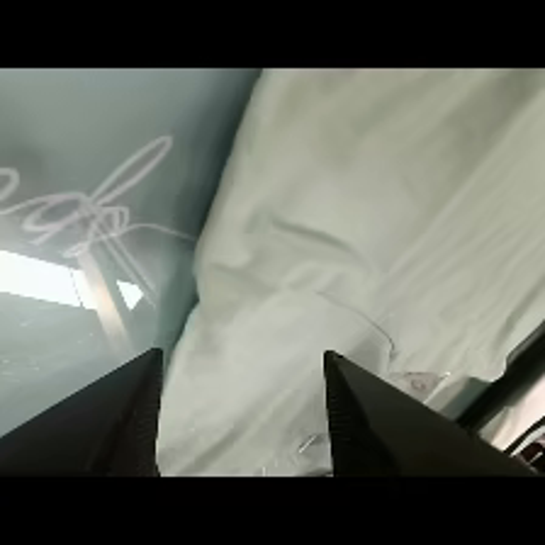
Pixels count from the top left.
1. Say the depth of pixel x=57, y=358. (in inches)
That's 7.7 in.
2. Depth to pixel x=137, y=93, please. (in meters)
0.148 m, roughly.
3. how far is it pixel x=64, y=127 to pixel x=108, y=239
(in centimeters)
4.1 cm
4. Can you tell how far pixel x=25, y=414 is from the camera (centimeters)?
It's about 20.7 cm away.
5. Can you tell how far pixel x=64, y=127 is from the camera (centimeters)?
That's 14.2 cm.
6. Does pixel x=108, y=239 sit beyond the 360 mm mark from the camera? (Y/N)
N.
